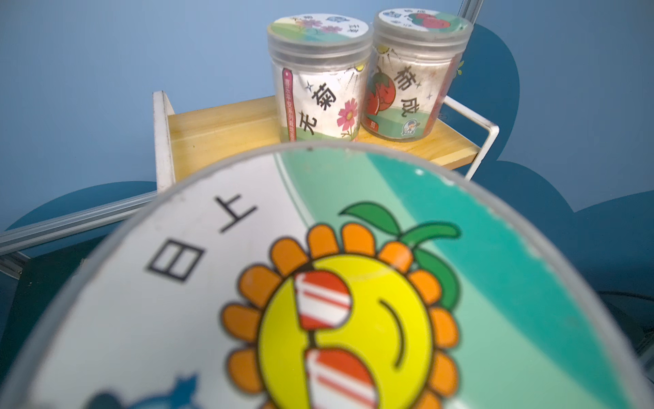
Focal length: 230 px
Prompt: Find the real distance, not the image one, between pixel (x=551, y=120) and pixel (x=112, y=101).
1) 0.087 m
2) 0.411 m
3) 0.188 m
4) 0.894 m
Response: 4) 0.894 m

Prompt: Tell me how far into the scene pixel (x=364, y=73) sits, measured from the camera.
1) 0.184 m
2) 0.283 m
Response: 1) 0.184 m

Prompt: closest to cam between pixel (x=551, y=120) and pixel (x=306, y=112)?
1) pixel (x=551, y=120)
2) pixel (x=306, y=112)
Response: 2) pixel (x=306, y=112)

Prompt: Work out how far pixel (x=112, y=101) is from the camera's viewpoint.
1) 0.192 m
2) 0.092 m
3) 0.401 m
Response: 3) 0.401 m

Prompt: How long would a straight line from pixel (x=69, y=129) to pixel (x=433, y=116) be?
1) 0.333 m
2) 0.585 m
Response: 2) 0.585 m

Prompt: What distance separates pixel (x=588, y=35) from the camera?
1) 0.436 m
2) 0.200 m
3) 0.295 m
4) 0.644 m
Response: 1) 0.436 m

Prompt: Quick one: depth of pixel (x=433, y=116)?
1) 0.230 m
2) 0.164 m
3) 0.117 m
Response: 1) 0.230 m

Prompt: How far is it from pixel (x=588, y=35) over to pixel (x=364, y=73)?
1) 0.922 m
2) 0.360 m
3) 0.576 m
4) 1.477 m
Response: 3) 0.576 m

